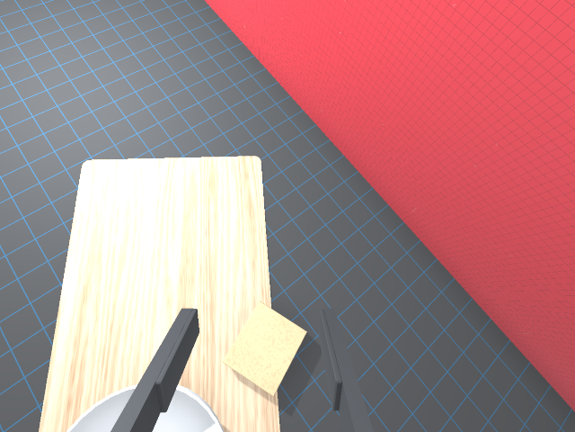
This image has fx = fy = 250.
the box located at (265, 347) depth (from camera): 35.6 cm
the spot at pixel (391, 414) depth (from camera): 37.2 cm
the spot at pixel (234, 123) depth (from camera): 49.3 cm
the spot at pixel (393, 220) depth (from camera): 46.8 cm
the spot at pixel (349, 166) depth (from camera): 49.2 cm
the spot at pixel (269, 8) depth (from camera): 42.6 cm
